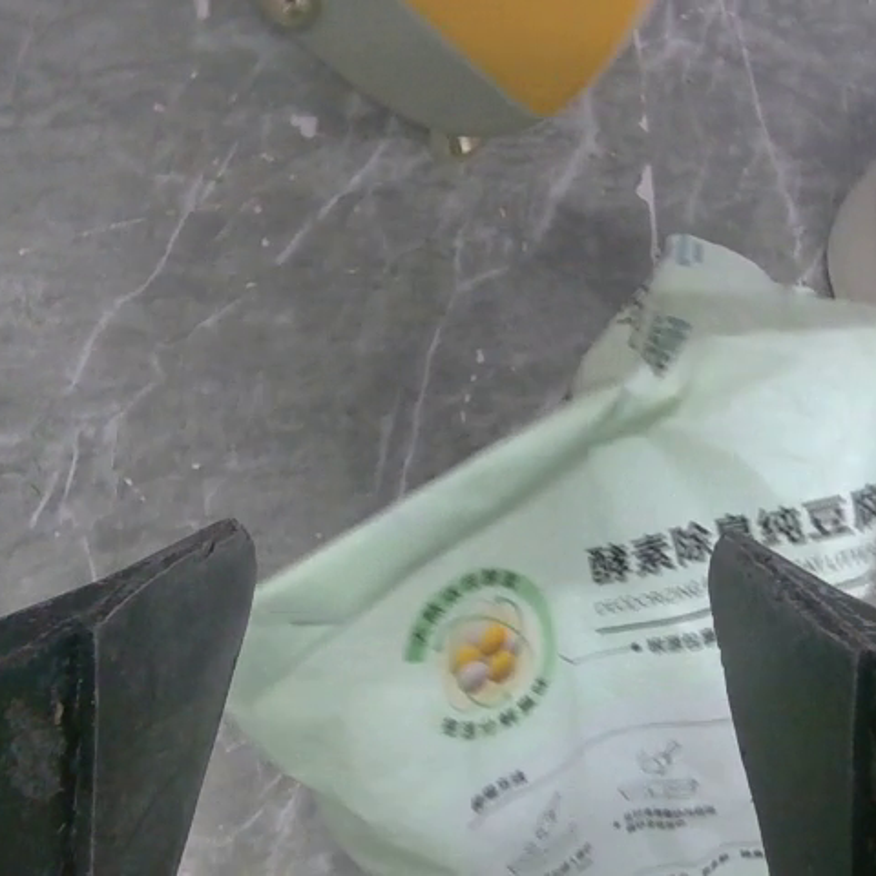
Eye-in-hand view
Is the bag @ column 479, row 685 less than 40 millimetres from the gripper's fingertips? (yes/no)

no

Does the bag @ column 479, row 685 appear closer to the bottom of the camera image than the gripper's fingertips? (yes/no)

yes

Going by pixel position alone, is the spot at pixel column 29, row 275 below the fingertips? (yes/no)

no

